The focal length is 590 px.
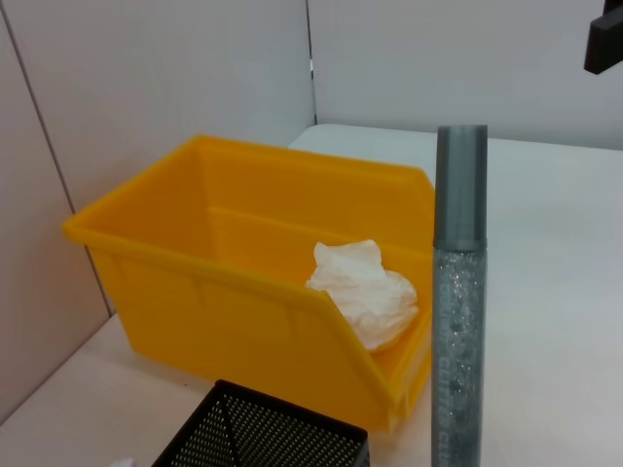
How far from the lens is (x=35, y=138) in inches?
15.12

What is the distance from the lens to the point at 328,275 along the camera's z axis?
39.9cm

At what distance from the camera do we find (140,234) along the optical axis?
0.41 meters

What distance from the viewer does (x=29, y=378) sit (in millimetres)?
413

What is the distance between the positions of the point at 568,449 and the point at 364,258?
0.17 meters

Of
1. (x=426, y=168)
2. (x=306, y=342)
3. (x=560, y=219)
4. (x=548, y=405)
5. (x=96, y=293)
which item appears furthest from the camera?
(x=426, y=168)

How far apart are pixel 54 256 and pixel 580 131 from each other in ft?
1.80

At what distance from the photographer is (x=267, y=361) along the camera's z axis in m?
0.35

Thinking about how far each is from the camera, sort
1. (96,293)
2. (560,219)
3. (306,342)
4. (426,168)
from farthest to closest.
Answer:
(426,168)
(560,219)
(96,293)
(306,342)

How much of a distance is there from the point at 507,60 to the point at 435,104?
0.09 m

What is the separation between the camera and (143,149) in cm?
48.1

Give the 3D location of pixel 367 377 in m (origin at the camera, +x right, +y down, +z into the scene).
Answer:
(0.032, 0.074, 0.307)

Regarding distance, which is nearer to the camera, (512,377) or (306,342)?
(306,342)

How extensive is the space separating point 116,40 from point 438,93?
15.50 inches

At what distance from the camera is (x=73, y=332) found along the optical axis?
443 mm

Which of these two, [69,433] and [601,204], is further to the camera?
[601,204]

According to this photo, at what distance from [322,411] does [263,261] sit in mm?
159

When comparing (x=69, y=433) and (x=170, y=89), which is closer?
(x=69, y=433)

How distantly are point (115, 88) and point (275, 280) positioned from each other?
229 millimetres

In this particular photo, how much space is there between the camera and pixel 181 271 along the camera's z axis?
0.34m

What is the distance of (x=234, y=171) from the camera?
450mm

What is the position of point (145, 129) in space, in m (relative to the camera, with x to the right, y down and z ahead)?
(-0.128, -0.085, 0.478)

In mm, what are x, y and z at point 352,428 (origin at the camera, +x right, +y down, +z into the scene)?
(19, 76, 233)
